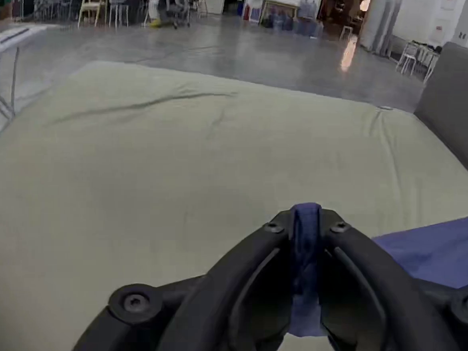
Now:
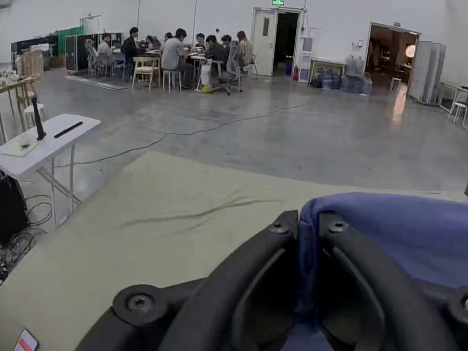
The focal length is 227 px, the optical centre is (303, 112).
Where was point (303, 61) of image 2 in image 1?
[255, 1]
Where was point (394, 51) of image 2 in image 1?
[348, 3]
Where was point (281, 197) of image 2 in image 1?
[229, 93]
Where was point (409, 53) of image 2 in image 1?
[363, 7]
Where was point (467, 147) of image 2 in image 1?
[414, 94]
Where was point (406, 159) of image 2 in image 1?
[354, 95]
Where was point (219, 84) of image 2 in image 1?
[166, 17]
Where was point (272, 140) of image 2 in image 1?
[220, 68]
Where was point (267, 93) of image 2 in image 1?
[216, 29]
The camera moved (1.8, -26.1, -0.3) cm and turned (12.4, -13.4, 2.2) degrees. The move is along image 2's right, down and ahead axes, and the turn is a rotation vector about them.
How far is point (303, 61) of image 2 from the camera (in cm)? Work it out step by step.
Same point in image 1: (255, 1)
Lens distortion: too large to triangulate
Depth by eye ≈ 655.1 cm
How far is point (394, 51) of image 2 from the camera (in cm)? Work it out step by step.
Same point in image 1: (348, 3)
Lens distortion: too large to triangulate
Depth by eye ≈ 726.2 cm
